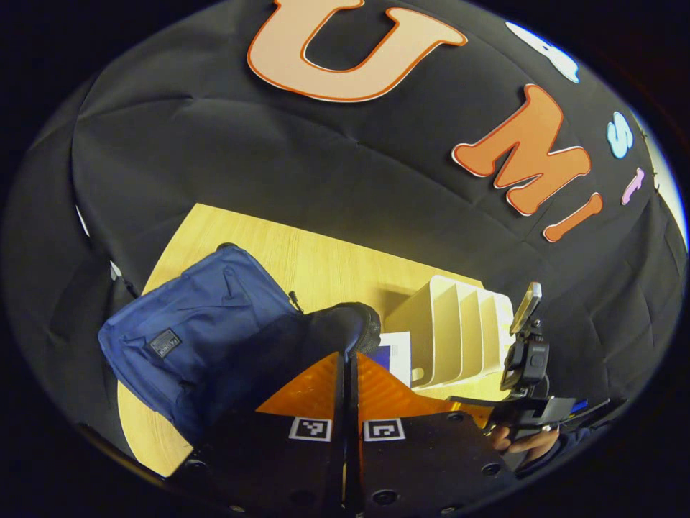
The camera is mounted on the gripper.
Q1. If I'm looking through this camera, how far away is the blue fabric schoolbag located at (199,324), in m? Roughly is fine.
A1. 0.26 m, roughly.

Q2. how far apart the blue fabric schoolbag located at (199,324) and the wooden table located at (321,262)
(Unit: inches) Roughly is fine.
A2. Somewhere around 14 in.

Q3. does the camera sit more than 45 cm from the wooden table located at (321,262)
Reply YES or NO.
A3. YES

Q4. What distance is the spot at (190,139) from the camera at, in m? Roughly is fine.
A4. About 0.33 m from the camera.

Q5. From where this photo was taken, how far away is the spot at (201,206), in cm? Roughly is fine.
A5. Maybe 52 cm.

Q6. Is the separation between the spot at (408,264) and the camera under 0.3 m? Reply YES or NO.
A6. NO

